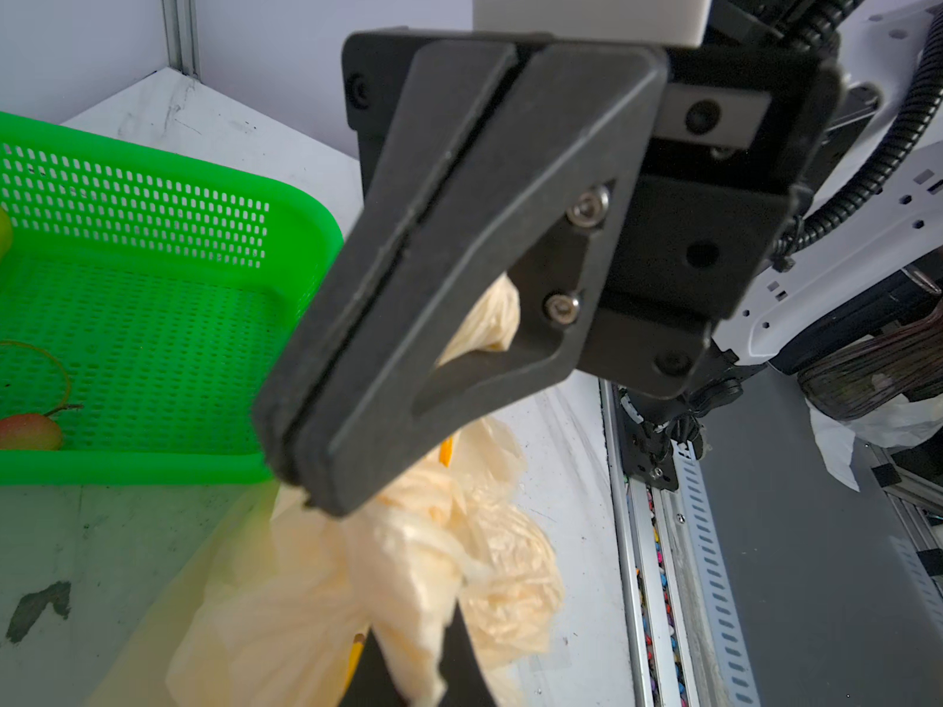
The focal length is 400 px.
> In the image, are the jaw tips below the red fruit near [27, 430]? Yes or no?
yes
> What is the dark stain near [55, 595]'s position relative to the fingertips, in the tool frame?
left: 8.8 in, then down: 5.9 in, then forward: 3.8 in
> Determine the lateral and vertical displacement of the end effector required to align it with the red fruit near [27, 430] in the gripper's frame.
left: 9.8 in, then down: 2.8 in
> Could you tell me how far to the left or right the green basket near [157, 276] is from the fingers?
left: 9.8 in
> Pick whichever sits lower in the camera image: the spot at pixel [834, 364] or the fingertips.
the fingertips
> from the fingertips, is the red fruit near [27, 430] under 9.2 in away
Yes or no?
no
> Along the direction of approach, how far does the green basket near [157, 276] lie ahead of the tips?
12.3 in
